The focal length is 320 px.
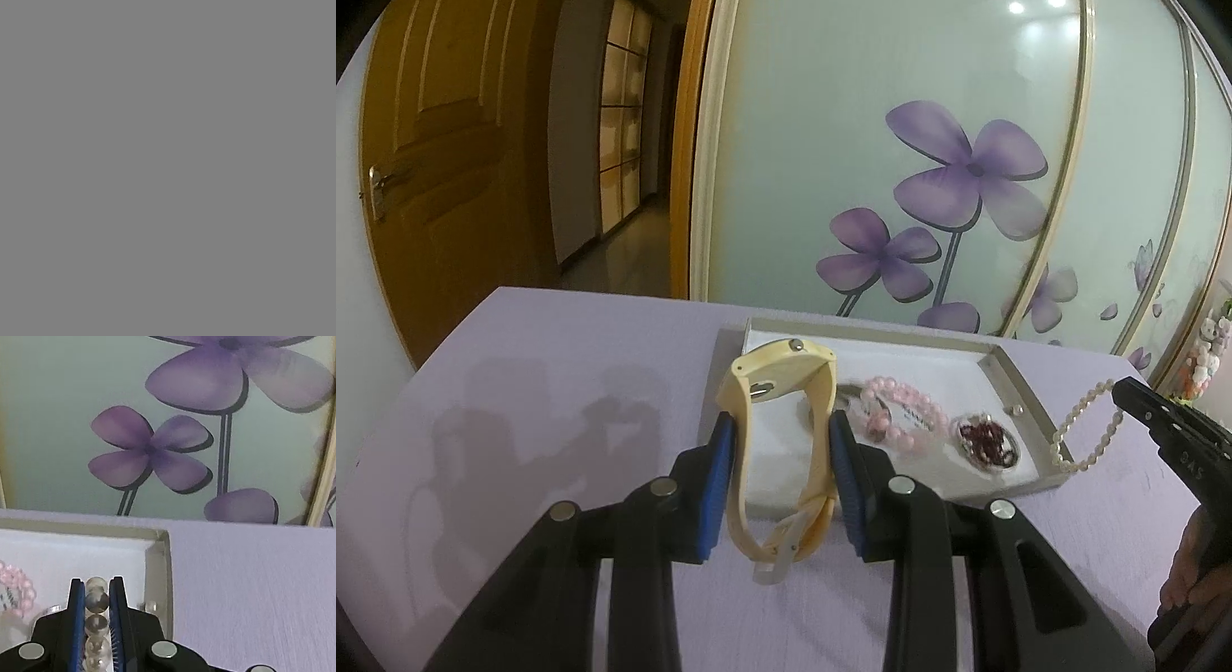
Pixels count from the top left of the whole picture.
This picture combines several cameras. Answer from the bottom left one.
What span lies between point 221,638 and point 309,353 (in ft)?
2.004

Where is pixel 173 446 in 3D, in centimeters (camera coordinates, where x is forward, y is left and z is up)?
(69.4, -1.4, 12.5)

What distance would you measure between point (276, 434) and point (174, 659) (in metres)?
0.684

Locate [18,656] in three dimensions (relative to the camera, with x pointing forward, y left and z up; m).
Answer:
(0.067, 0.036, -0.039)

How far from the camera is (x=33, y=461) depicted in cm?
69.9

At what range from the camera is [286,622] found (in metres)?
0.265

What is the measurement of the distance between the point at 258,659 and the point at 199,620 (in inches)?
2.46

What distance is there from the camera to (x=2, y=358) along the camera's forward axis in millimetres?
570

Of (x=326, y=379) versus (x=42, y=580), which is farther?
(x=326, y=379)

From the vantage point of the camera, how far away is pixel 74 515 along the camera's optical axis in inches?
15.21

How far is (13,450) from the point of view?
0.683 meters

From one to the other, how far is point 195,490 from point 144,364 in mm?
305

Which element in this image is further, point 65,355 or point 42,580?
point 65,355

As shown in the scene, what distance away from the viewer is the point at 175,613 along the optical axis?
0.268 meters

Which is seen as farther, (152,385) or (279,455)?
(279,455)

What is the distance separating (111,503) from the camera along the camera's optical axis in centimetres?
76.3

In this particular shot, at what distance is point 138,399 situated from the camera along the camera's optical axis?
640 mm

